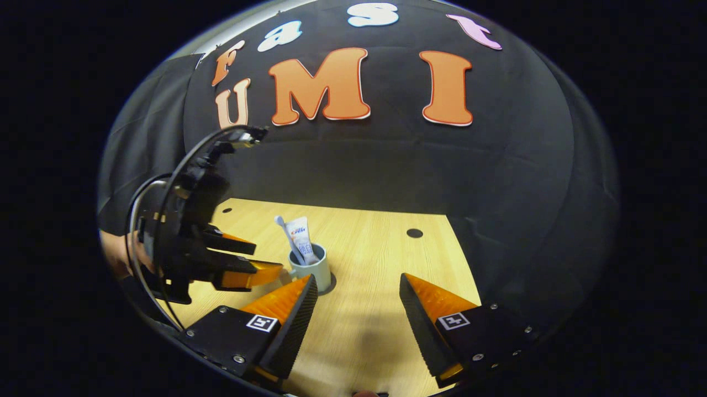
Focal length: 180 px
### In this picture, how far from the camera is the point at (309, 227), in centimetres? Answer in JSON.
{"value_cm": 60.1}

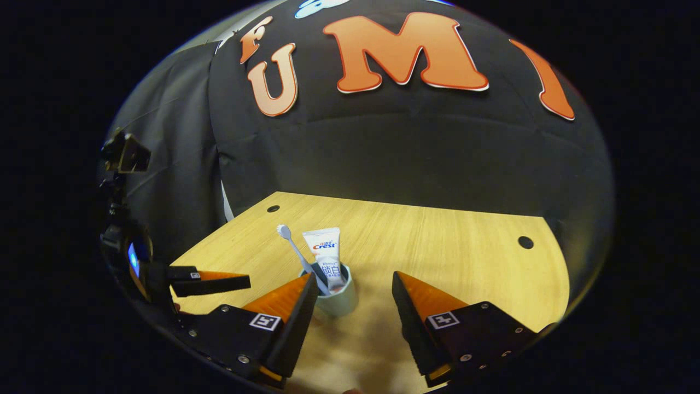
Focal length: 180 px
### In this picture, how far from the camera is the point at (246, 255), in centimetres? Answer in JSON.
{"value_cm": 41.4}

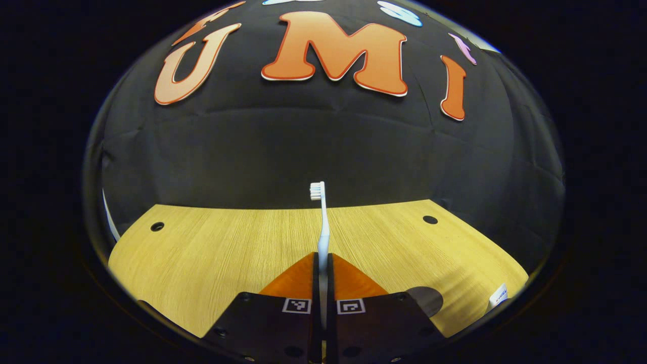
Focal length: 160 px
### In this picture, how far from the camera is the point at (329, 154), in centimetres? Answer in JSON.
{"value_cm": 40.6}

